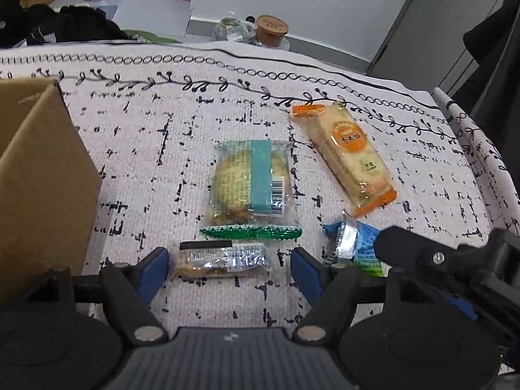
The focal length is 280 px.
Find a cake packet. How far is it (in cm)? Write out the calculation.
Location: (252, 204)
Opposite edges: (210, 189), (292, 189)
Size in the image = 292 - 210 = 82 px
Real size ~ 4.9 cm
Distance = focal length * real size / size in the image = 280 * 4.9 / 82 = 16.7 cm
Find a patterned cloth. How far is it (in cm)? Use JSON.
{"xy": [151, 111], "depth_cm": 20.9}
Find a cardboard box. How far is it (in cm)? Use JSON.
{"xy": [24, 109], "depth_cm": 9.9}
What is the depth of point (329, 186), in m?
0.195
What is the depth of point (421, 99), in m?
0.295
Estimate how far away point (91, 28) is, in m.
0.719
